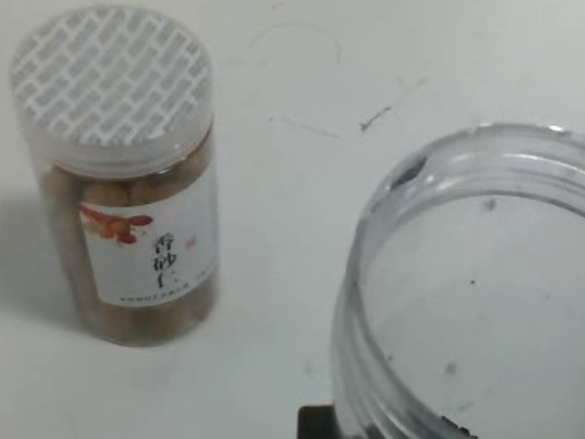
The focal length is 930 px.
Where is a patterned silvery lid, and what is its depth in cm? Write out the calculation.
Pixel: (111, 82)
Edge pixels: (13, 91), (211, 91)
Apparent span = 211 - 13 = 198 px
Real span ≈ 6.1 cm
Distance = focal length * real span / apparent span = 930 * 6.1 / 198 = 28.7 cm
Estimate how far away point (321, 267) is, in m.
0.41
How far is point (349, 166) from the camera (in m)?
0.44
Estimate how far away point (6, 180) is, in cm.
42.5
